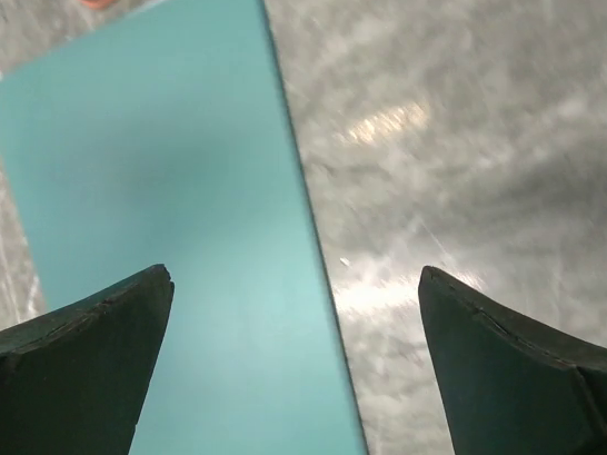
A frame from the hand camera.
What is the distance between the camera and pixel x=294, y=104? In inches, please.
8.5 in

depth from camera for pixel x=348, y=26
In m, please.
0.194 m

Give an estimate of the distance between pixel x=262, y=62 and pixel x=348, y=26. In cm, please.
4.8 cm

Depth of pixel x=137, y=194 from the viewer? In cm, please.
27.7 cm

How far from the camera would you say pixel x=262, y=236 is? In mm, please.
244 mm

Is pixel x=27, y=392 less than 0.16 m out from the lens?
yep

